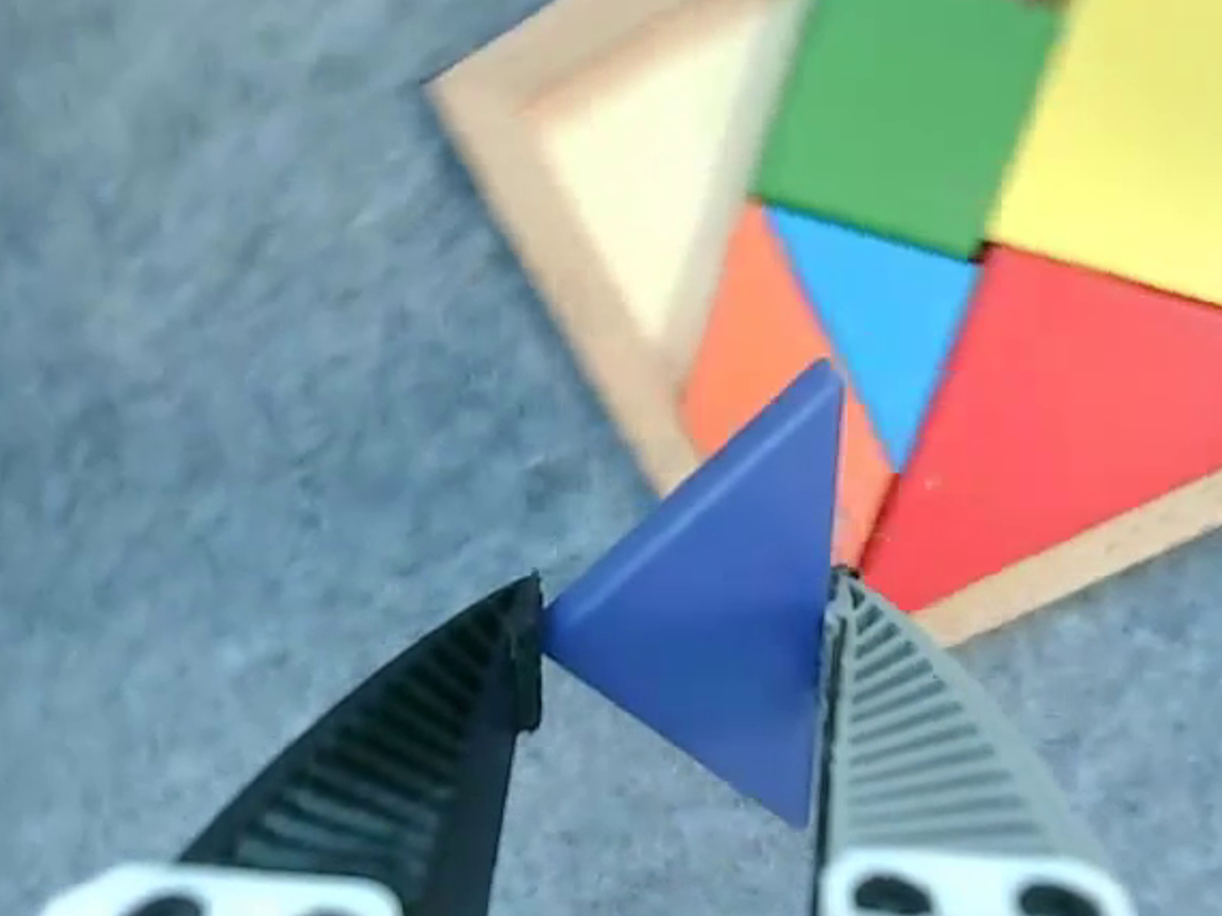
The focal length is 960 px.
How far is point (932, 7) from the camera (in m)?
0.132
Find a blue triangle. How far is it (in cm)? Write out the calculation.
Location: (720, 621)
Endpoints: (582, 575), (827, 596)
Size in pixels = √((827 − 582)² + (596 − 575)²) = 246 px
Actual size ≈ 3.2 cm
Depth = focal length × actual size ÷ size in pixels = 960 × 3.2 ÷ 246 = 12.5 cm
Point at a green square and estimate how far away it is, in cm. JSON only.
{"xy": [904, 97], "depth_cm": 13.6}
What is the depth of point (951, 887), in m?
0.074
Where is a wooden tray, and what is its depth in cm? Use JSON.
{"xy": [551, 223], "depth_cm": 15.0}
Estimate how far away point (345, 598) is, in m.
0.179
